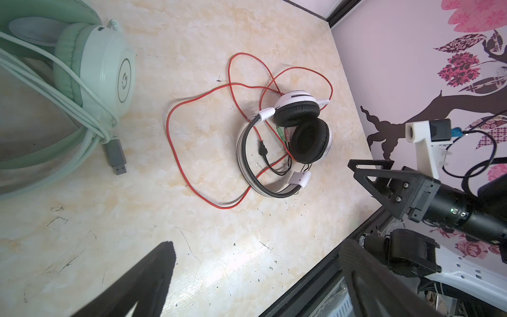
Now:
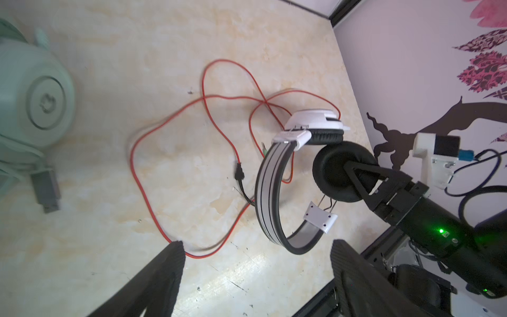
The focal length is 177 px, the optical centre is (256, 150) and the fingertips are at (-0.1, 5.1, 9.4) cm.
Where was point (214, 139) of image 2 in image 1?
[239, 121]
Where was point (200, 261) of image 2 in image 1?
[235, 221]
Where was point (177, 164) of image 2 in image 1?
[212, 141]
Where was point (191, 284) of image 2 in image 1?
[228, 240]
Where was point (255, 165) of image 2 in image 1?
[274, 146]
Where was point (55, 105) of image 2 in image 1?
[127, 82]
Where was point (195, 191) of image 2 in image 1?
[227, 164]
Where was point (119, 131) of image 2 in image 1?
[165, 110]
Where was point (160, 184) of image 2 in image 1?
[200, 156]
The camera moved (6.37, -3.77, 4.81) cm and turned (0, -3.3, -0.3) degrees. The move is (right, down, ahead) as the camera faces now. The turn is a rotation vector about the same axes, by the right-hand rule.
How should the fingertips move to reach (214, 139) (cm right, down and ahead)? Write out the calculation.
Same point in image 1: (239, 121)
Lens distortion: small
With the camera's turn undone = (239, 121) rotated by (0, 3.3, 0.3) degrees = (249, 121)
Parallax in x = 249 - 214 = 35 px
Pixels from centre = 249 - 256 = -7 px
Depth = (focal length × move right - pixels from centre × move ahead) / parallax = (177 × 6.37 - (-7) × 4.81) / 35 = (1127.49 - (-33.67)) / 35 = 1161.16 / 35 = 33.2 cm
Right of the camera ≈ -7.7 cm
Down from the camera ≈ -2.0 cm
From the fingertips = (right, down, depth) - fingertips = (-7.7, -2.0, 33.2) - (-0.1, 5.1, 9.4) = (-7.6, -7.1, 23.8) cm
Between the fingers? no
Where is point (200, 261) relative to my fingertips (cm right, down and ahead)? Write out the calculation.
Same point in image 1: (235, 221)
Lens distortion: small
With the camera's turn undone = (235, 221) rotated by (0, 3.3, 0.3) degrees = (245, 221)
Parallax in x = 245 - 200 = 45 px
Pixels from centre = 245 - 256 = -11 px
Depth = (focal length × move right - pixels from centre × move ahead) / parallax = (177 × 6.37 - (-11) × 4.81) / 45 = (1127.49 - (-52.91)) / 45 = 1180.4 / 45 = 26.2 cm
Right of the camera ≈ -8.3 cm
Down from the camera ≈ 15.3 cm
From the fingertips = (right, down, depth) - fingertips = (-8.3, 15.3, 26.2) - (-0.1, 5.1, 9.4) = (-8.2, 10.2, 16.8) cm
Between the fingers? no
